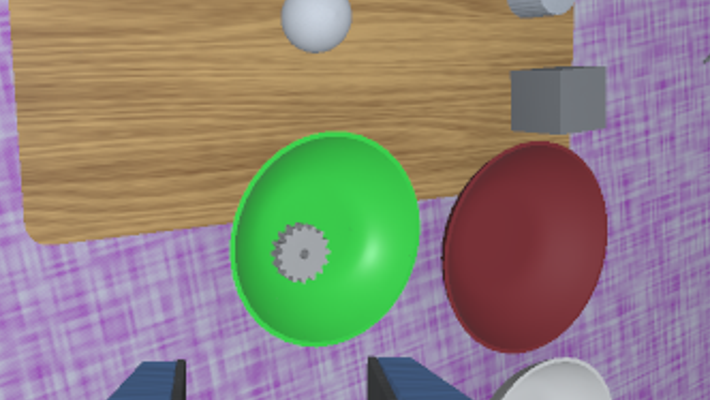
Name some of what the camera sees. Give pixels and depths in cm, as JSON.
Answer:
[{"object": "gear", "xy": [300, 253], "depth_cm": 42.3}, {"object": "ball", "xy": [315, 18], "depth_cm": 36.7}, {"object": "block", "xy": [559, 99], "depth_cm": 46.8}, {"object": "bowl", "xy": [353, 225], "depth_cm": 44.2}]

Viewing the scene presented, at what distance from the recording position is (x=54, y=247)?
346mm

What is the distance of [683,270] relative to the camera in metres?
0.634

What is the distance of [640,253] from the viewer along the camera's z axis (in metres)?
0.602

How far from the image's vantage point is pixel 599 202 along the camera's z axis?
20.36 inches

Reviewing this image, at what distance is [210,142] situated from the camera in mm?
385

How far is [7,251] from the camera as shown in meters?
0.333

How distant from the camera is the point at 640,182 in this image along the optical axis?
1.931 feet
